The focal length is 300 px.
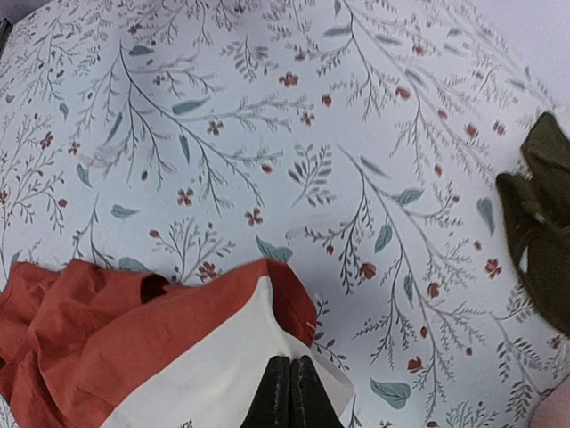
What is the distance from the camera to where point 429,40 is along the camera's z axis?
27.8 centimetres

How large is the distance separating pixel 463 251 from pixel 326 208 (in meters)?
0.114

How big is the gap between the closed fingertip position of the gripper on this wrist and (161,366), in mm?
83

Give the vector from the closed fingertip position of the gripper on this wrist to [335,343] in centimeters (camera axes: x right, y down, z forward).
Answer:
(3.1, 3.5, 9.4)

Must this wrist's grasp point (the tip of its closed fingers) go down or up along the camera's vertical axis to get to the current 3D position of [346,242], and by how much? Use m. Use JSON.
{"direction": "up", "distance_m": 0.031}

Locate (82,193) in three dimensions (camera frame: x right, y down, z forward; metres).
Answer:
(-0.174, -0.016, 0.217)

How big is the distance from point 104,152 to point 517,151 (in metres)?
0.387

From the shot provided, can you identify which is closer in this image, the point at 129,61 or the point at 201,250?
the point at 201,250

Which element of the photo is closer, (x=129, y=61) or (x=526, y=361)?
(x=526, y=361)

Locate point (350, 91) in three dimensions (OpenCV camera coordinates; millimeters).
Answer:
(56, -106, 249)

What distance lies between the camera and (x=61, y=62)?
0.269 meters

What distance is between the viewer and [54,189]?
218mm

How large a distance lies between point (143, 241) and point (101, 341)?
8.2 cm

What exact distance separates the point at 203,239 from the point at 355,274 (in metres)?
0.109

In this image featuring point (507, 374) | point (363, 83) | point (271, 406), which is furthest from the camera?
point (363, 83)

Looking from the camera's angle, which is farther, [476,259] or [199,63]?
[199,63]

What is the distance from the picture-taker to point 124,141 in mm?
232

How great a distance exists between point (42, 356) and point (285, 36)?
35.1 cm

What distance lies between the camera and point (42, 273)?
18.1 cm

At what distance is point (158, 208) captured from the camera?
214 mm

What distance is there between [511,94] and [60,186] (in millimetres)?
472

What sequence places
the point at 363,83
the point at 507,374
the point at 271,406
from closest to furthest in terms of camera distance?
the point at 271,406 → the point at 507,374 → the point at 363,83

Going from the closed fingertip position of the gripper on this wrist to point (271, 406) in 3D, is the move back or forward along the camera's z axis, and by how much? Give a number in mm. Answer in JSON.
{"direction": "back", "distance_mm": 30}

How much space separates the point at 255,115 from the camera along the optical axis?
240 mm

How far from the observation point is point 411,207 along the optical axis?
0.217 metres

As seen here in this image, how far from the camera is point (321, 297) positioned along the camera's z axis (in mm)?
196

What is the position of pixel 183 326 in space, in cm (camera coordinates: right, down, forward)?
(-4.9, 5.5, 13.3)
